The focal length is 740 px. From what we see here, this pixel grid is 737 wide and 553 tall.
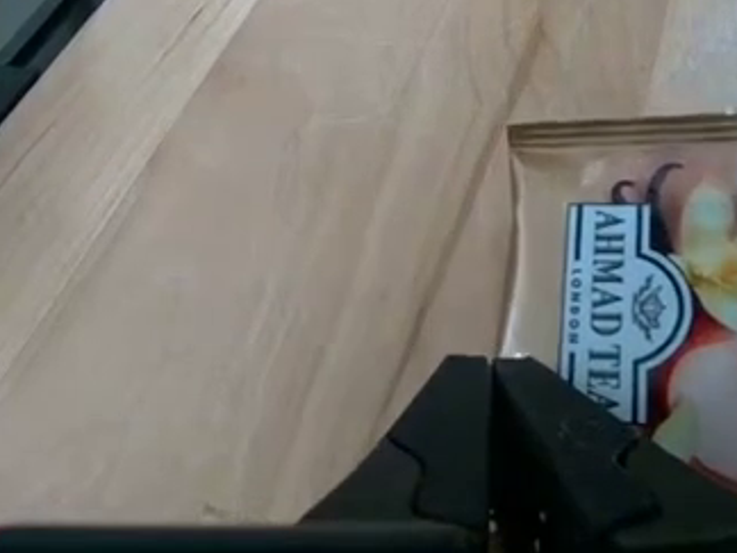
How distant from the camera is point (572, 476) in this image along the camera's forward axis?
69 millimetres

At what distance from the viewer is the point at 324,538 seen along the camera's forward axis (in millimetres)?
37

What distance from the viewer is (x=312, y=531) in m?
0.037

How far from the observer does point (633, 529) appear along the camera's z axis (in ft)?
0.192

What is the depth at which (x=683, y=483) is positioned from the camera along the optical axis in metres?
0.066

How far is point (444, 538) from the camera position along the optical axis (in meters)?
0.036

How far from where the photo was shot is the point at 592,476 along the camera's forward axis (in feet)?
0.223

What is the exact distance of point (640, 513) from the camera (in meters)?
0.061
